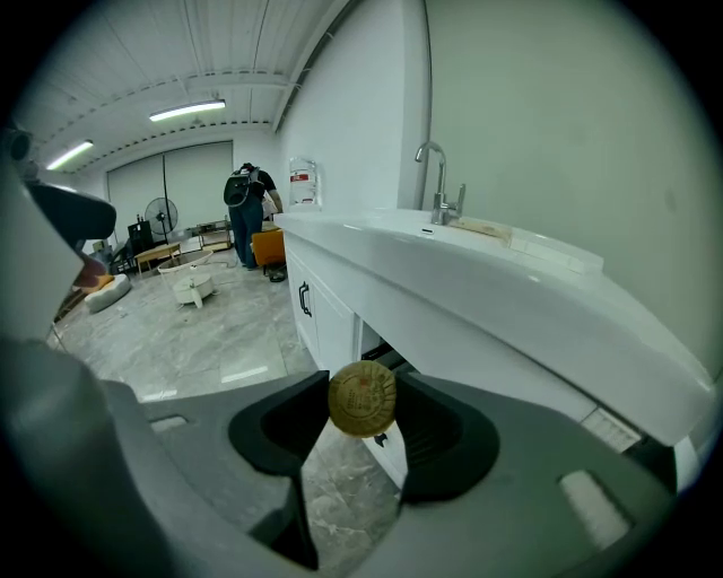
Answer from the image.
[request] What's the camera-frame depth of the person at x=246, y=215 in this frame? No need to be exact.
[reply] I'd say 1.76 metres.
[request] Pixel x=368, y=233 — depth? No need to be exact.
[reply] Approximately 0.18 metres.
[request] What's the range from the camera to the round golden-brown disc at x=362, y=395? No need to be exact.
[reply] 0.09 metres.
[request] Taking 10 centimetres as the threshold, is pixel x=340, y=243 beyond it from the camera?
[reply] Yes
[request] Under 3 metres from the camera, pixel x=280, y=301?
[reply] Yes
